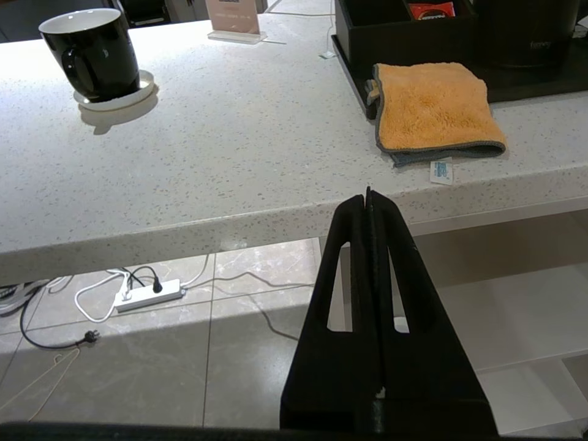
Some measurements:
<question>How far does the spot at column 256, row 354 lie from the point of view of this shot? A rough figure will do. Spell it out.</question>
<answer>One hundred seventeen centimetres</answer>
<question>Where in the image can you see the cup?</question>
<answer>column 97, row 56</answer>
